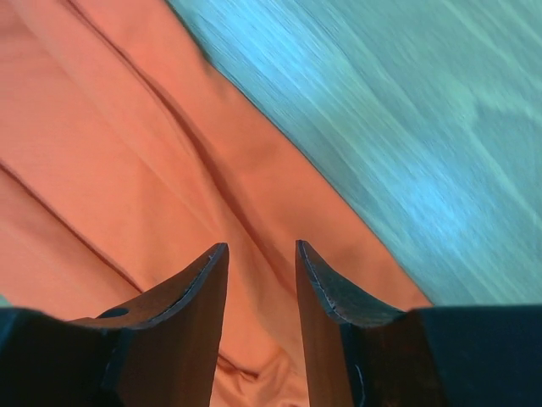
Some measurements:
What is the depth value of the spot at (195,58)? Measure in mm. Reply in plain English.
Depth: 178 mm.
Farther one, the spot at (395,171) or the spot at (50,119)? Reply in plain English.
Probably the spot at (50,119).
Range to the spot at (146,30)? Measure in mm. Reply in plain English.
The depth is 180 mm.
